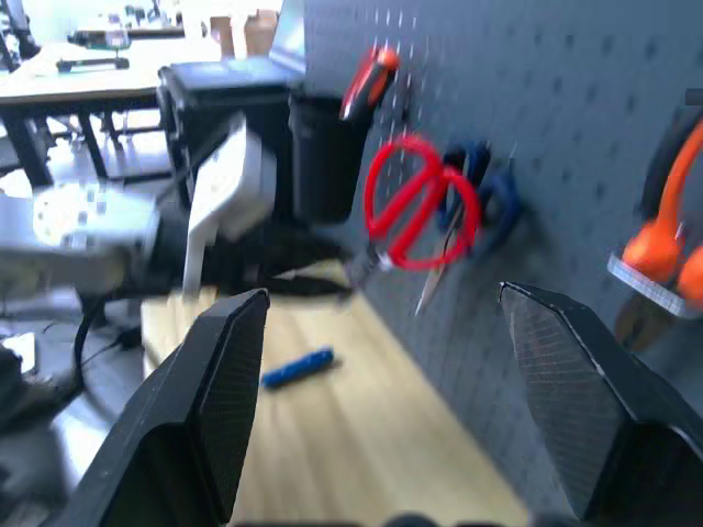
Determine whether the point at (160, 320) is positioned at a distance of less than 100 centimetres from the camera. Answer yes or no.
Yes.

Need to know how much deeper the point at (335, 213) is than the point at (601, 144). In cm, please. Roughly is fine. Say it as you would aloud.
Twenty-two centimetres.

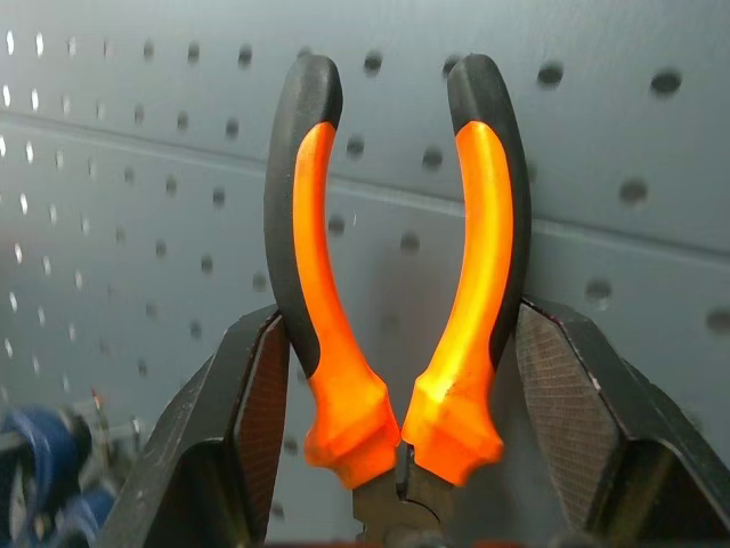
Determine whether the point at (512, 159) is positioned at a distance of less than 4 centimetres from the camera. Answer yes or no.
No.

Need to know how much deeper the point at (142, 303) is than the point at (397, 297). In cm, please. Roughly is fine. Say it as you would aloud.
Four centimetres.

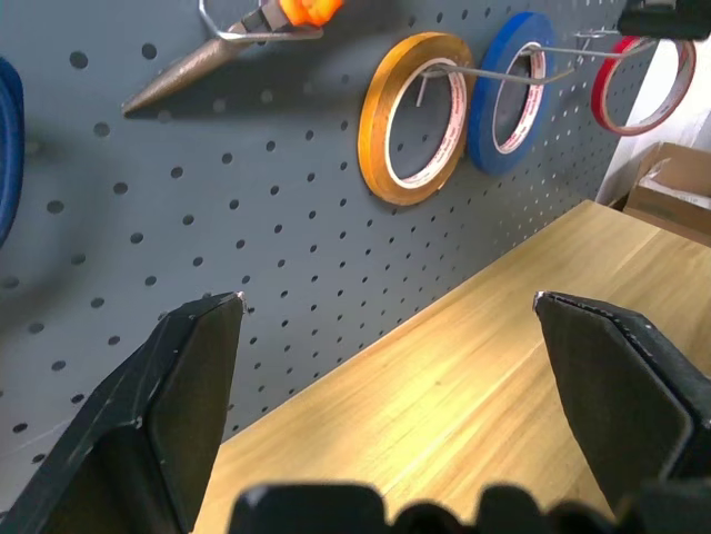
Determine whether the point at (591, 208) is positioned at a distance of less than 100 centimetres from the camera. Answer yes or no.
Yes.

Need to know how much deeper the point at (27, 401) is than the point at (582, 379). In cm, please. Roughly is fine. Say it as you would aloud.
Eleven centimetres.

